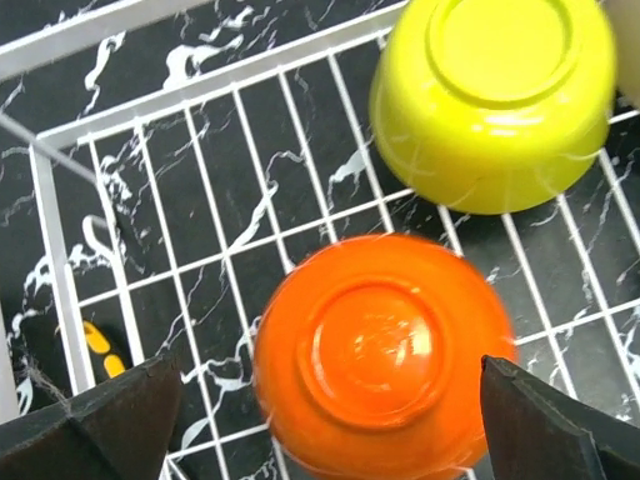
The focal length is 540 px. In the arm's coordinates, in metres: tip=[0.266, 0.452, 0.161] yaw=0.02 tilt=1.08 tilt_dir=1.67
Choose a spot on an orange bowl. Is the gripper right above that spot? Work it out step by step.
Orange bowl: pixel (385, 321)
Where the gripper would land: (348, 380)
Offset right in the picture ≈ 0.013 m
Offset up in the picture ≈ 0.021 m
Picture right, in the arm's axes = (cos(yaw), sin(yaw)) = (cos(0.02), sin(0.02)) = (1.000, 0.020)
Picture up, in the arm's axes = (-sin(yaw), cos(yaw)) = (-0.020, 1.000)
Move = offset right × picture right + offset up × picture up = 0.013 × (1.000, 0.020) + 0.021 × (-0.020, 1.000) = (0.013, 0.021) m
Goal = tip + move = (0.266, 0.452) + (0.013, 0.021) = (0.279, 0.473) m
Length of the move = √(0.013² + 0.021²) = 0.025 m
Lined up (within 0.02 m)? 0.025 ≥ 0.02, so no
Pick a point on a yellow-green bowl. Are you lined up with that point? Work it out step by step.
Yellow-green bowl: pixel (491, 96)
Where the gripper would land: (348, 380)
Offset right in the picture ≈ 0.056 m
Offset up in the picture ≈ 0.107 m
Picture right, in the arm's axes = (cos(yaw), sin(yaw)) = (cos(0.02), sin(0.02)) = (1.000, 0.020)
Picture up, in the arm's axes = (-sin(yaw), cos(yaw)) = (-0.020, 1.000)
Move = offset right × picture right + offset up × picture up = 0.056 × (1.000, 0.020) + 0.107 × (-0.020, 1.000) = (0.054, 0.108) m
Goal = tip + move = (0.266, 0.452) + (0.054, 0.108) = (0.320, 0.560) m
Length of the move = √(0.054² + 0.108²) = 0.121 m
Lined up (within 0.02 m)? 0.121 ≥ 0.02, so no
